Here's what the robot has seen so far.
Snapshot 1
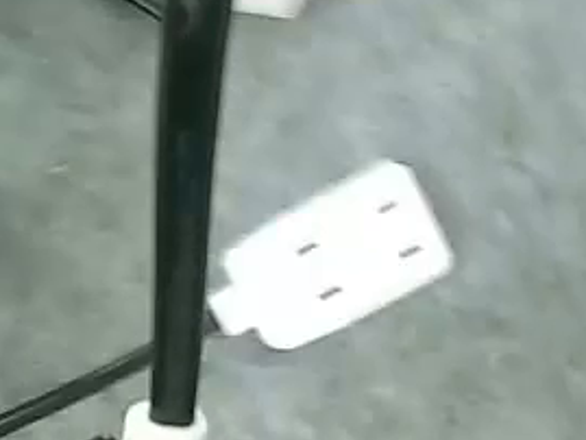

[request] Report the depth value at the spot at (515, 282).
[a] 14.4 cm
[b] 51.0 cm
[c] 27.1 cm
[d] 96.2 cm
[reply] c
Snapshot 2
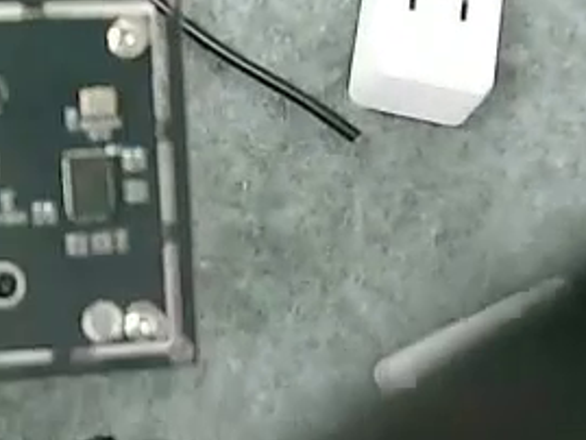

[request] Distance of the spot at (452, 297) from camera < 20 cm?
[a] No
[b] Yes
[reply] a
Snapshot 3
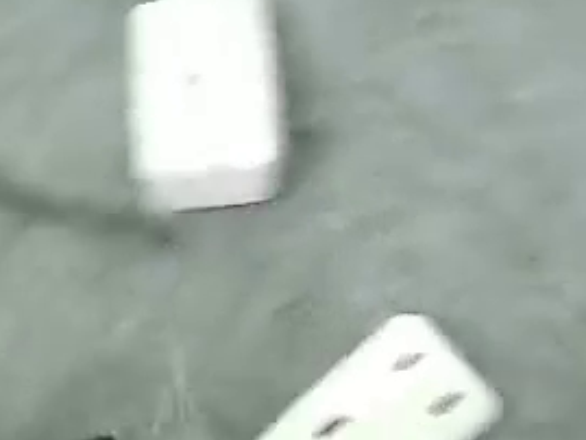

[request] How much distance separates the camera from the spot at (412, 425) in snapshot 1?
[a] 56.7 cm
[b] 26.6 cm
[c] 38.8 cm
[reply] b
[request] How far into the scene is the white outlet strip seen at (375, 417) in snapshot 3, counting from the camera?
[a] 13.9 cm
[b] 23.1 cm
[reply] b
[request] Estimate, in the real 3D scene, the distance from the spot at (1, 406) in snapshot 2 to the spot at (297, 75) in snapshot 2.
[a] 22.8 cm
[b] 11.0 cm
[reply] b
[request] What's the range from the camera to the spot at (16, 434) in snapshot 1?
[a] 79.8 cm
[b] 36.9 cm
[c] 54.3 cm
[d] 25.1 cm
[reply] d
